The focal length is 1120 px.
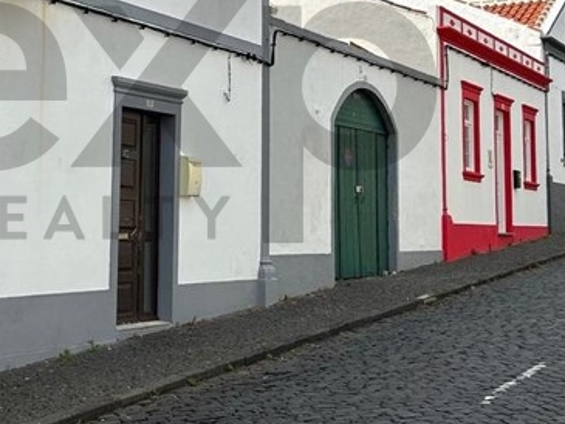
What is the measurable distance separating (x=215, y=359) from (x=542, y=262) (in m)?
10.7

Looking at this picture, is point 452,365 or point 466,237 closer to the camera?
point 452,365

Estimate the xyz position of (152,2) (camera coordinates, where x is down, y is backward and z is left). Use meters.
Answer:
(-2.16, -11.36, 1.34)

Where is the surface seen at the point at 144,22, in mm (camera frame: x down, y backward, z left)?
(-1920, -11167, 1393)

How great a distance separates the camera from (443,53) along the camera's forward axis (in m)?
19.2

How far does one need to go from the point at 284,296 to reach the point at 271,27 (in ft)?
11.0

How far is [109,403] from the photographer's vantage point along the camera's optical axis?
834 centimetres

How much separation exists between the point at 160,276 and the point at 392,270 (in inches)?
256

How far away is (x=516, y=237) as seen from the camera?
23428 millimetres

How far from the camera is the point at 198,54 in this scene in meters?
12.2

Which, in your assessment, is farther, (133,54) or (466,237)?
(466,237)

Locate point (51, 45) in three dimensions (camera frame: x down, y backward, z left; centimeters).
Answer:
(-149, -986, 207)

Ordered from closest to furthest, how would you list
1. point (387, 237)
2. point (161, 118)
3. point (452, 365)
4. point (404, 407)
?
point (404, 407), point (452, 365), point (161, 118), point (387, 237)

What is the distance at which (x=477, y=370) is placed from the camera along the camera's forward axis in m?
9.71

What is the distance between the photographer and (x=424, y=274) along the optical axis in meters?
17.4

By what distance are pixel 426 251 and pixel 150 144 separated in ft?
26.6

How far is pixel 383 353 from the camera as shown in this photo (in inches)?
422

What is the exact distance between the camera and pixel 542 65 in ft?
82.9

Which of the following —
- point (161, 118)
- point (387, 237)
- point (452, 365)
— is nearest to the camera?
point (452, 365)

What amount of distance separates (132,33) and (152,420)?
4429 mm

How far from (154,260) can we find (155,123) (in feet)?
4.83

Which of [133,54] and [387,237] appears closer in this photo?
[133,54]

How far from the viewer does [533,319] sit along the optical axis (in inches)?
506
